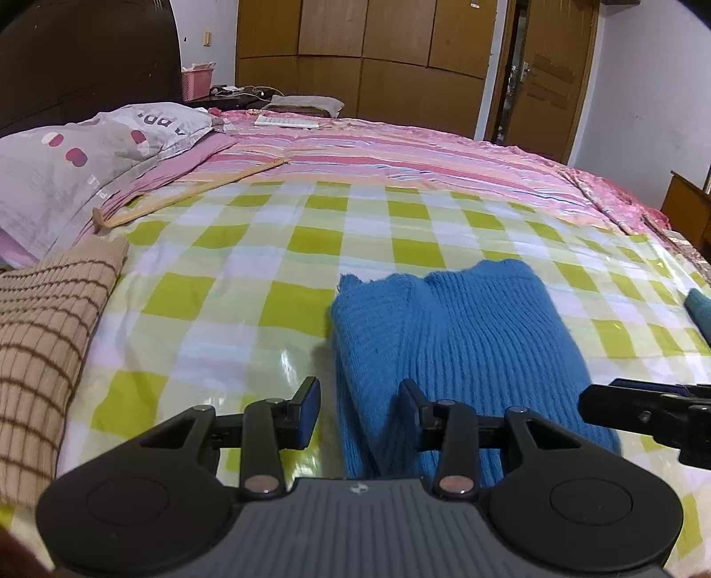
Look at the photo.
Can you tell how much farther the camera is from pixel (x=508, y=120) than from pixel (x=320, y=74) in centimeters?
Pixel (x=508, y=120) is farther by 44.8 centimetres.

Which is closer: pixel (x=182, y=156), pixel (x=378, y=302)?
Pixel (x=378, y=302) is the nearer one.

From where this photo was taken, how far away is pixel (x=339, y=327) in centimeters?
Approximately 20.2 centimetres.

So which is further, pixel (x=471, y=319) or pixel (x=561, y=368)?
Pixel (x=471, y=319).

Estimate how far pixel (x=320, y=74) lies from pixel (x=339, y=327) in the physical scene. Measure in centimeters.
Best guess: 219.7 centimetres.

